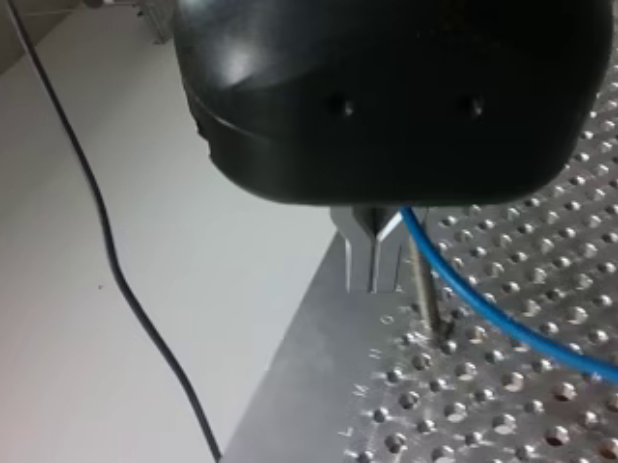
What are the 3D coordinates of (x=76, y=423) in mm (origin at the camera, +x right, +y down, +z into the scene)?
(-434, 359, 1104)

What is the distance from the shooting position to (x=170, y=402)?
3.536 feet

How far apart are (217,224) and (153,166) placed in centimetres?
36.0

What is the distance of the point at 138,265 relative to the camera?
4.533 ft

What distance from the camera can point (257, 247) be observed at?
1.32m

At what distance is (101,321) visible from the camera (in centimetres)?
127.6

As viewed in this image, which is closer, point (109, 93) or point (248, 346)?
point (248, 346)

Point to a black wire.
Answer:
[109, 240]

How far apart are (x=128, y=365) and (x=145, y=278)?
23.6 centimetres

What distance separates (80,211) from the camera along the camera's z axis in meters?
1.58

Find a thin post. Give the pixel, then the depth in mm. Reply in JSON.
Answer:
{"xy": [423, 290], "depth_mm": 254}

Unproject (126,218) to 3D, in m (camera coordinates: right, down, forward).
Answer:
(-0.465, -0.031, 1.517)

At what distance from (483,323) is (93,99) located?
1.98 metres

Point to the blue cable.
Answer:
[512,334]

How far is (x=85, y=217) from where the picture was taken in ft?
5.12

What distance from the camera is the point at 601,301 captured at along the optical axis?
266 mm

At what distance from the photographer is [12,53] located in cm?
237.4

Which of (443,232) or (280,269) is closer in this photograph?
(443,232)

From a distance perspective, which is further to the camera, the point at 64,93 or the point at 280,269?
the point at 64,93

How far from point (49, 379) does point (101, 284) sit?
0.24 m
